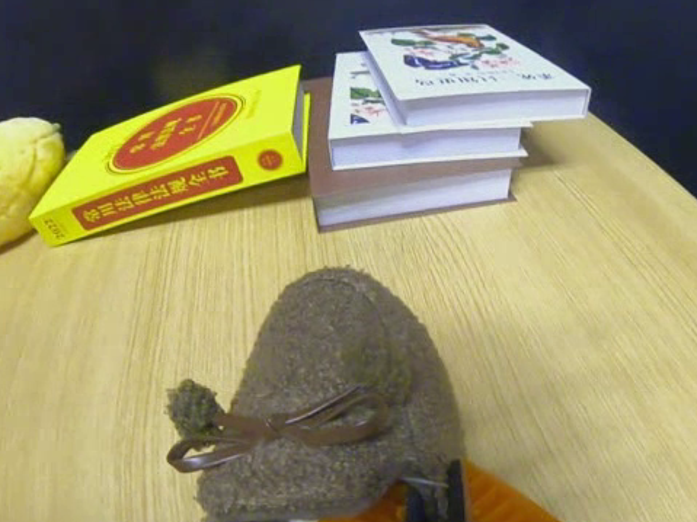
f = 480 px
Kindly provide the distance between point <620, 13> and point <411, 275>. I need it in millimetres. approximately 614 mm
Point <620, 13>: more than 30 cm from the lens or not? yes
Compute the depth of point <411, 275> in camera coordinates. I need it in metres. approximately 0.321 m
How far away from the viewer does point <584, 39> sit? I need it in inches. approximately 23.4 in
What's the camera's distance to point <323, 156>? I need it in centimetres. approximately 39.1 cm
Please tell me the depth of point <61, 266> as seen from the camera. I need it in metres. approximately 0.375 m
